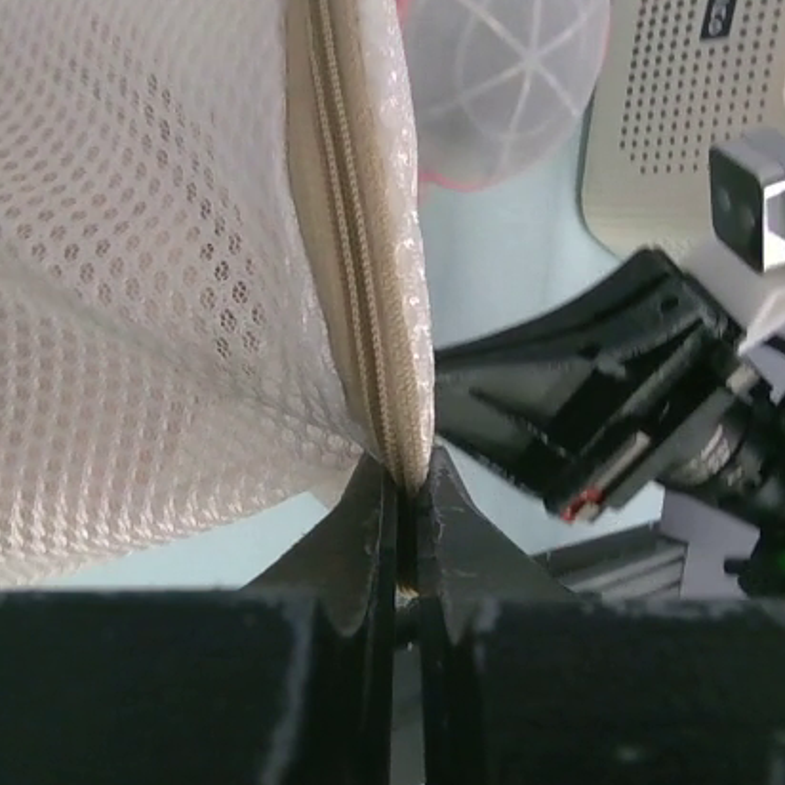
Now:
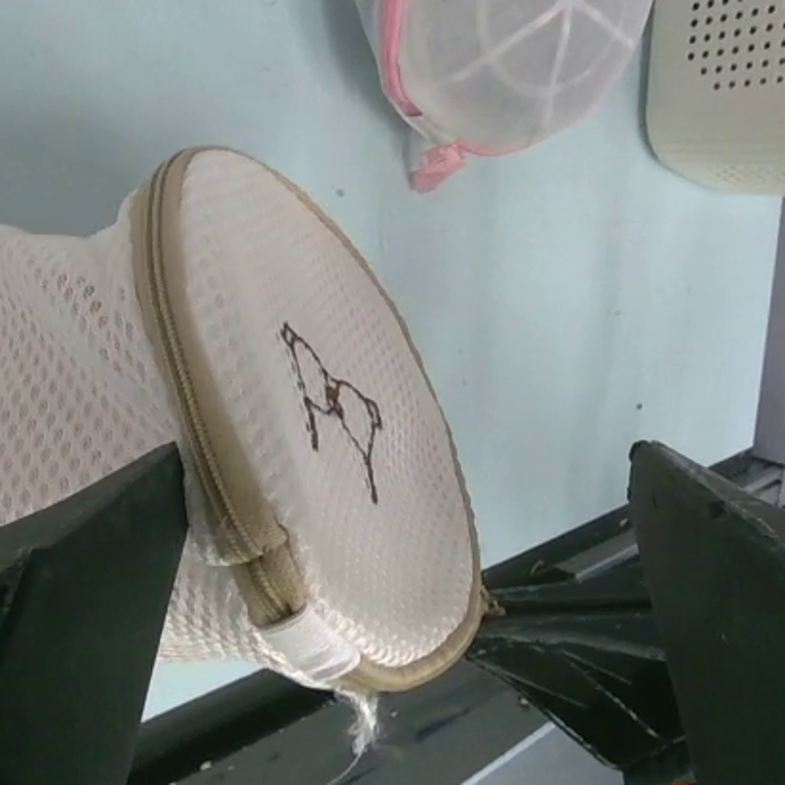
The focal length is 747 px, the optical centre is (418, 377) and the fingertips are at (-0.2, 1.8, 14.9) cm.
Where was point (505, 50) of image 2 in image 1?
[475, 95]
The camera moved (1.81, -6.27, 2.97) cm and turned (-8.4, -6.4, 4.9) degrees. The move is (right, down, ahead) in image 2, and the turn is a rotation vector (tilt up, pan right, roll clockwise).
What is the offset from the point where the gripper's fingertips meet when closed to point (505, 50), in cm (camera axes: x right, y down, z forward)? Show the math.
Match in image 1: (475, 95)
Lens distortion: small
Without the rotation = (475, 95) rotated by (8.4, 6.4, -4.9) degrees = (536, -52)
Shift in y = -52 − 50 = -102 px
Pixels from centre = -52 − 377 = -429 px
Depth = (focal length × move down − pixels from centre × move ahead) ÷ shift = (747 × (-6.27) − (-429) × 2.97) ÷ (-102) = (-4683.69 − (-1274.13)) ÷ (-102) = -3409.56 ÷ (-102) = 33.4 cm
Right of the camera = (x − centre x) × depth ÷ focal length = (505 − 418) × 33.4 ÷ 747 = 3.9 cm
Down from the camera = (y − centre y) × depth ÷ focal length = (50 − 377) × 33.4 ÷ 747 = -14.6 cm
From the fingertips = (right, down, depth) − fingertips = (3.9, -14.6, 33.4) − (-0.2, 1.8, 14.9) = (4.1, -16.4, 18.5) cm
If I closed now, would that point be between the fingertips? no
